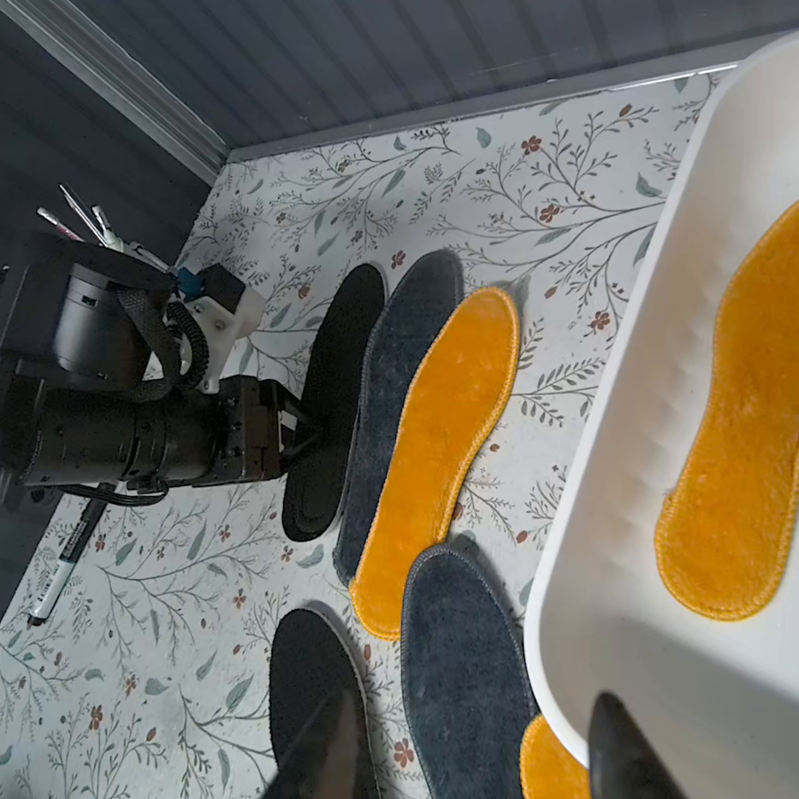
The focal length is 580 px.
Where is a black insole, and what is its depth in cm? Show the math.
Pixel: (316, 481)
Endpoints: (301, 540), (360, 265)
Apparent size = √((360 − 301)² + (540 − 265)²) = 281 px
Real size ≈ 23.4 cm
Distance from the camera = focal length × real size / apparent size = 580 × 23.4 / 281 = 48.3 cm
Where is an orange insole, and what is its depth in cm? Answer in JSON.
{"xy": [464, 377], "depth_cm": 41.2}
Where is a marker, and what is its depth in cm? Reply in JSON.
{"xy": [82, 534], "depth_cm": 60.4}
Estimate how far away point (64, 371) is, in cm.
29.0
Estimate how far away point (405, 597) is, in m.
0.370
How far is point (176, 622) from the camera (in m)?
0.488
